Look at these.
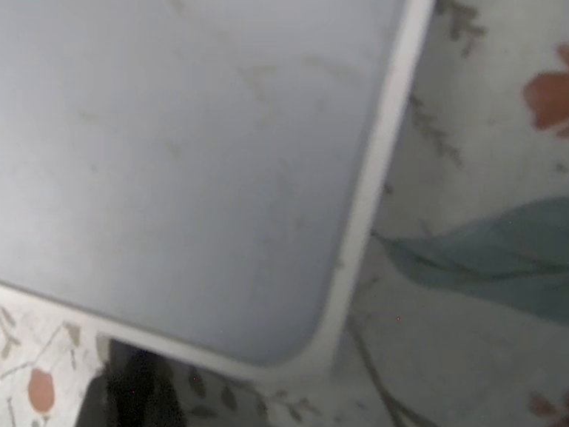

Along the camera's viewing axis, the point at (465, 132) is 88 mm out.
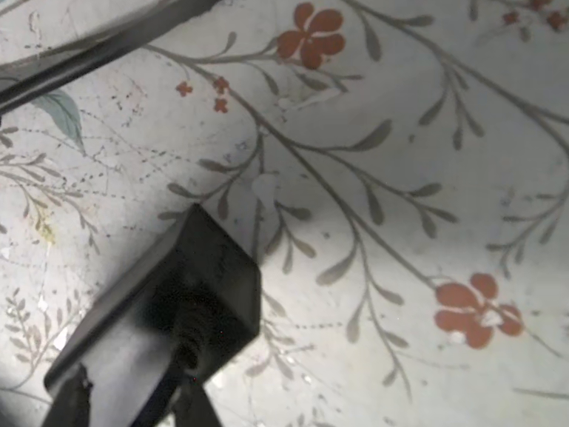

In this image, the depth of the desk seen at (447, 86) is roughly 133 mm.
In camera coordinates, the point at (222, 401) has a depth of 157 mm.
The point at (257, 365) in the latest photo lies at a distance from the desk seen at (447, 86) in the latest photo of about 85 mm.
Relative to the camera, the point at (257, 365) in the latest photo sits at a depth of 153 mm.
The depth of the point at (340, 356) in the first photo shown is 100 mm.
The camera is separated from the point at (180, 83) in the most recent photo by 130 mm.
